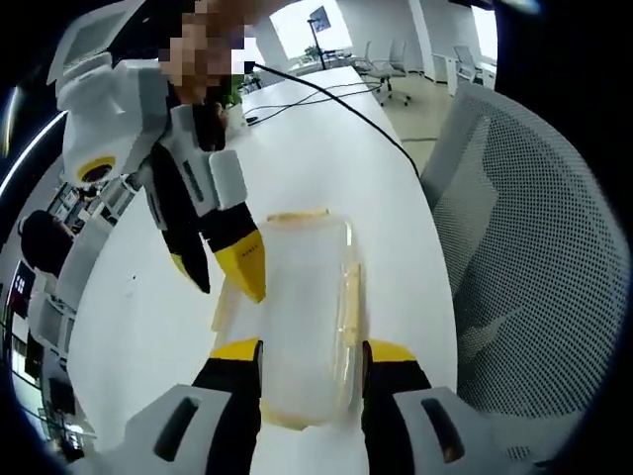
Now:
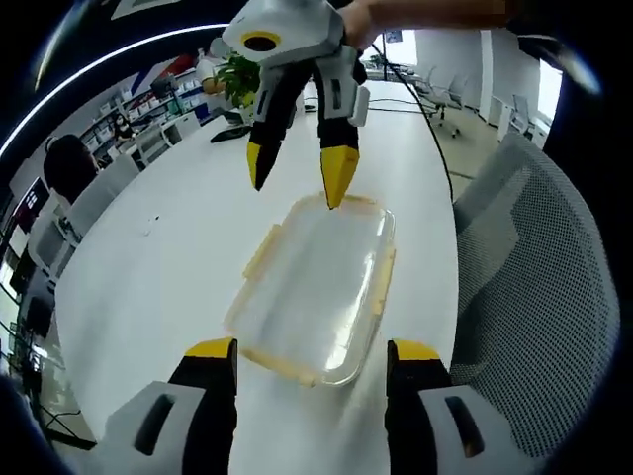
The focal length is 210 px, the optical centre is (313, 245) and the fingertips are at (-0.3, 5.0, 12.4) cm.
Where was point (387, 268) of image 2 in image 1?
[355, 287]
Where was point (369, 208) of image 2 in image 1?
[325, 220]
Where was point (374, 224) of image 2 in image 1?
[336, 235]
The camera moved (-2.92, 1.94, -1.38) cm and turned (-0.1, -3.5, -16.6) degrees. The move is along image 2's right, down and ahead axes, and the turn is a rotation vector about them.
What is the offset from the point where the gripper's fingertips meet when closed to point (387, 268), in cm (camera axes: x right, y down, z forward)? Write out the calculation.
Match in image 1: (355, 287)
Lens distortion: too large to triangulate
Depth ≈ 16.6 cm
Right of the camera ≈ 6.1 cm
Down from the camera ≈ 2.0 cm
From the fingertips = (right, down, depth) − fingertips = (6.1, 2.0, 16.6) − (-0.3, 5.0, 12.4) = (6.4, -3.0, 4.2) cm
Is that point where the fingertips would close? no
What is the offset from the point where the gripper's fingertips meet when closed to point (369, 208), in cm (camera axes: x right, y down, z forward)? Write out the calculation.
Match in image 1: (325, 220)
Lens distortion: too large to triangulate
Depth ≈ 21.3 cm
Right of the camera ≈ 5.9 cm
Down from the camera ≈ -3.9 cm
From the fingertips = (right, down, depth) − fingertips = (5.9, -3.9, 21.3) − (-0.3, 5.0, 12.4) = (6.2, -8.9, 8.9) cm
Is that point where the fingertips would close? no
